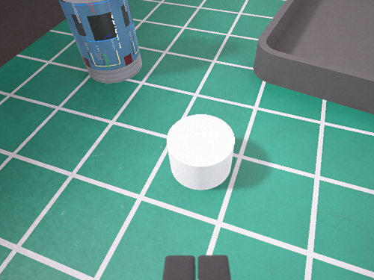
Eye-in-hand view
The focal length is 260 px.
distance from the cap located at (200, 151) to the bottle located at (97, 10)?
Approx. 14.3cm.
Farther one, the point at (13, 219) or the bottle located at (97, 10)?
The bottle located at (97, 10).
Please give distance of the point at (245, 90) from the point at (89, 257).
Approx. 18.9cm.
Give me the direct distance from the point at (8, 225) to the point at (13, 219).
Approx. 0.4cm.
Estimate depth: the cap located at (200, 151).
Approx. 17.0cm.
What's the range from the camera to the point at (245, 90)?
Approx. 25.2cm.
Which object, the point at (142, 162) or the point at (101, 69), has more distance to the camera?
The point at (101, 69).
